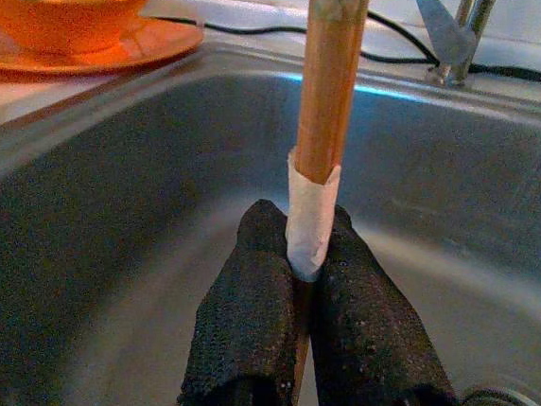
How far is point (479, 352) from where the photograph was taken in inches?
13.27

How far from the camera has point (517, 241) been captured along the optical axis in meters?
0.357

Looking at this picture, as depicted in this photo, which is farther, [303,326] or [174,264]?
[174,264]

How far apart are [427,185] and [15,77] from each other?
375 millimetres

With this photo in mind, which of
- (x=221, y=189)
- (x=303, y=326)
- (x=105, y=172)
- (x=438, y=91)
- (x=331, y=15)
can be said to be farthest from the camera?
(x=221, y=189)

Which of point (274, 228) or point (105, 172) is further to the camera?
point (105, 172)

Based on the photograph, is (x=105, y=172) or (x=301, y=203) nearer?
(x=301, y=203)

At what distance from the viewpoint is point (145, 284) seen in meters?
0.345

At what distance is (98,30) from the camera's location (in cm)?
32.9

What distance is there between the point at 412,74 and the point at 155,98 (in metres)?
0.253

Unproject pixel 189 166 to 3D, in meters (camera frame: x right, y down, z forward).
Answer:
(-0.079, -0.036, 0.368)

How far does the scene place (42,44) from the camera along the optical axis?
12.75 inches

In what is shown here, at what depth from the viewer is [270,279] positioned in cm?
6.5

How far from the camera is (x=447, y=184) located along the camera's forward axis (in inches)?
14.22

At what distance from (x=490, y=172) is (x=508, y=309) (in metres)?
0.134

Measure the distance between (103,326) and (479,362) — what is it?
321 mm

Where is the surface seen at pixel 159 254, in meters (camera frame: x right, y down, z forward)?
(-0.105, 0.048, 0.358)

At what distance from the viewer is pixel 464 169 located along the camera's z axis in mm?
348

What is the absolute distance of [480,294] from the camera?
0.374 m

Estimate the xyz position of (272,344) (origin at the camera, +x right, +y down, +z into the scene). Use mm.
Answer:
(0, 21, 56)

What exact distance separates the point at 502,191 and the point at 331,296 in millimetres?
344

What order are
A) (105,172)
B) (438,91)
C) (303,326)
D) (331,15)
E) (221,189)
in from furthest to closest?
(221,189) → (438,91) → (105,172) → (303,326) → (331,15)

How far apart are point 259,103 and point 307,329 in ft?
1.064
